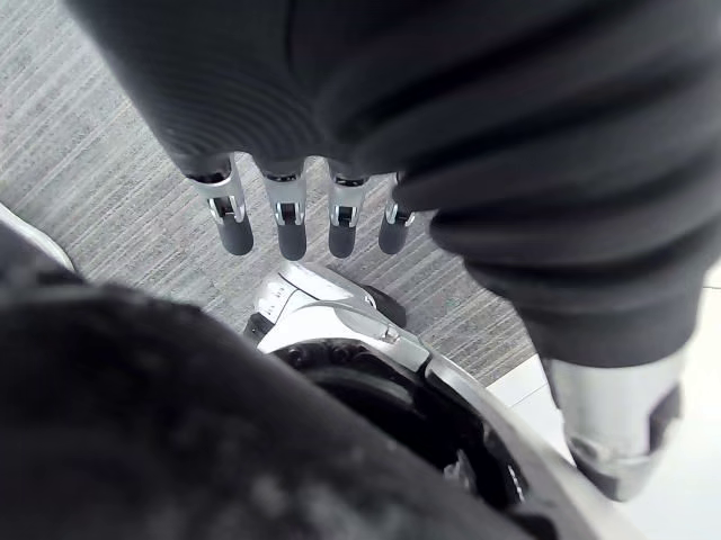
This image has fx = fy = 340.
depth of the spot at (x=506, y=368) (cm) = 62.4
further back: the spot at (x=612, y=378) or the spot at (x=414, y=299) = spot at (x=414, y=299)
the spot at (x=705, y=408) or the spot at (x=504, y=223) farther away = spot at (x=705, y=408)
